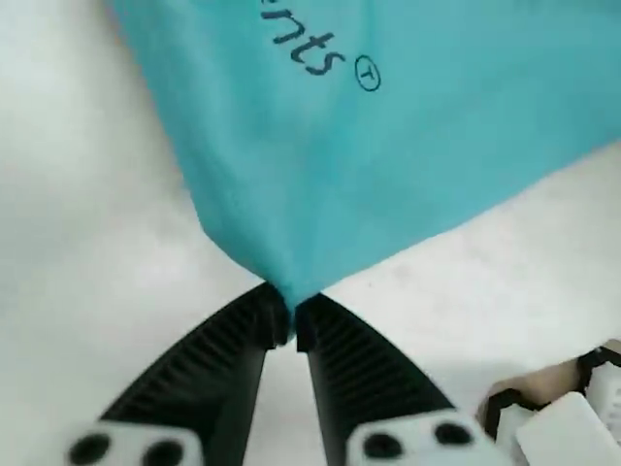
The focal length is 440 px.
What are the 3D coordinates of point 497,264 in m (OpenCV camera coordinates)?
(0.090, 0.015, 0.212)

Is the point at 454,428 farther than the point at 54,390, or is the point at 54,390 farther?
the point at 54,390

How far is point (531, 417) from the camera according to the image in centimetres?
24.1

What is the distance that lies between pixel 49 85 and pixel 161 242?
75mm

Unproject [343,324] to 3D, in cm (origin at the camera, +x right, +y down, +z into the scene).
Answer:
(0.9, 2.4, 11.4)

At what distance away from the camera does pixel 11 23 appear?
15.8cm

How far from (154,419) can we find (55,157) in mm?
140

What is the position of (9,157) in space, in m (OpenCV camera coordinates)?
(-0.123, -0.031, 0.179)

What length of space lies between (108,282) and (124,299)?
0.038 ft

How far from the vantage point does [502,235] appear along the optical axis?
0.672ft

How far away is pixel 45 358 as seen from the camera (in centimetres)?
22.4

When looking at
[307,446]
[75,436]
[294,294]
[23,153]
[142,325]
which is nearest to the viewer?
[75,436]

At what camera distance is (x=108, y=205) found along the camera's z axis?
19.0 centimetres

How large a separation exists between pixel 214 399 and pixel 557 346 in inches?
8.26

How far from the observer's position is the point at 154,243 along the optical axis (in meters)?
0.198

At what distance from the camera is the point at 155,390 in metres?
0.089

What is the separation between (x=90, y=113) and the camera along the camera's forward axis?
17.3 cm

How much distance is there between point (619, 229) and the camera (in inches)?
8.00

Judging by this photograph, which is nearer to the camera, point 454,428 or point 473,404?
point 454,428

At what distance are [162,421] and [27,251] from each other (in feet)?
0.511

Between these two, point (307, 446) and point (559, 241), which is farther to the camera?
point (307, 446)

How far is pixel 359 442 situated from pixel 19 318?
0.204 meters

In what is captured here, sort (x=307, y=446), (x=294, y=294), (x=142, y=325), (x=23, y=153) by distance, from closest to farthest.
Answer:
(x=294, y=294) → (x=23, y=153) → (x=142, y=325) → (x=307, y=446)
